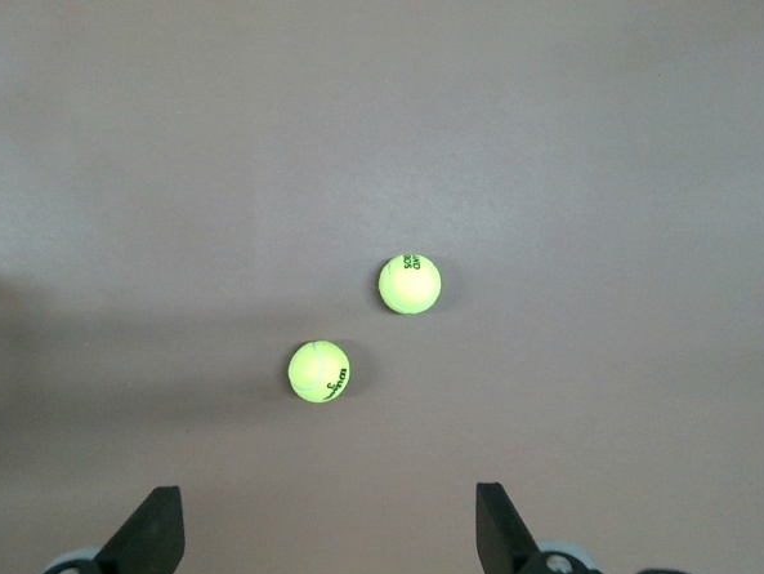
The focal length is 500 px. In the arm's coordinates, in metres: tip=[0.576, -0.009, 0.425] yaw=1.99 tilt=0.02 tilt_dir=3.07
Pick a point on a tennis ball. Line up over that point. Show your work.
Tennis ball: at (317, 368)
Where the gripper would land: (346, 328)
Gap right in the picture ≈ -0.030 m
Gap up in the picture ≈ -0.035 m
Picture right, in the arm's axes = (cos(yaw), sin(yaw)) = (cos(1.99), sin(1.99)) = (-0.407, 0.913)
Picture up, in the arm's axes = (-sin(yaw), cos(yaw)) = (-0.913, -0.407)
Move = gap right × picture right + gap up × picture up = -0.030 × (-0.407, 0.913) + (-0.035) × (-0.913, -0.407) = (0.044, -0.013) m
Goal = tip + move = (0.576, -0.009) + (0.044, -0.013) = (0.620, -0.022) m
Length of the move = √(0.044² + (-0.013)²) = 0.046 m
Lined up to begin with (within 0.02 m)? 0.046 ≥ 0.02, so no
